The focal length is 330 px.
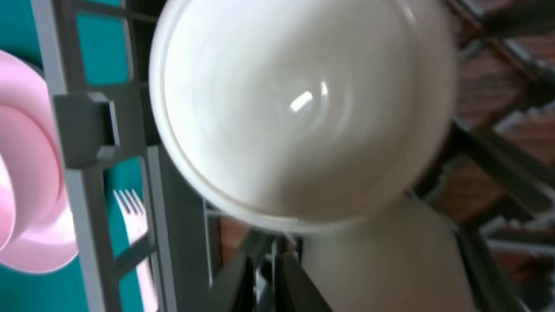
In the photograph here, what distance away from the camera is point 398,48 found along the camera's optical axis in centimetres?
9.2

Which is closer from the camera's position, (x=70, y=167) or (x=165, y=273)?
(x=70, y=167)

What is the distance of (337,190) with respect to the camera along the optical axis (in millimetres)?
105

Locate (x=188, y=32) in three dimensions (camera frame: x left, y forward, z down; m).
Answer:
(0.028, 0.103, -0.040)

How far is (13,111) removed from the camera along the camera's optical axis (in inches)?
9.63

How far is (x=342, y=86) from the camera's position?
0.312ft

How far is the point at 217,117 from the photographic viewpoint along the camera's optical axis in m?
0.11

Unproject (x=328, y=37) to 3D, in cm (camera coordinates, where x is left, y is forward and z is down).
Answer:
(-1.4, 9.3, -3.3)

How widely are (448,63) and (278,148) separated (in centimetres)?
5.6

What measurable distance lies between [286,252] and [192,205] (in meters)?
0.07

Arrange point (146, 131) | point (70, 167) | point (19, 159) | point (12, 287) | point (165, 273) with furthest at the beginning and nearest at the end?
point (12, 287) → point (19, 159) → point (165, 273) → point (146, 131) → point (70, 167)

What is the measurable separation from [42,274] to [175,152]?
0.29m

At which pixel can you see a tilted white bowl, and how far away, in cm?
(301,100), 9.8 cm

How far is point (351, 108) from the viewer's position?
0.10 m

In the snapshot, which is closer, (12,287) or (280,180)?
(280,180)

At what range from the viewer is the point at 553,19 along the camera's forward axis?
149 millimetres

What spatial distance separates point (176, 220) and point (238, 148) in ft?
0.32

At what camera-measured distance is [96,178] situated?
0.13 metres
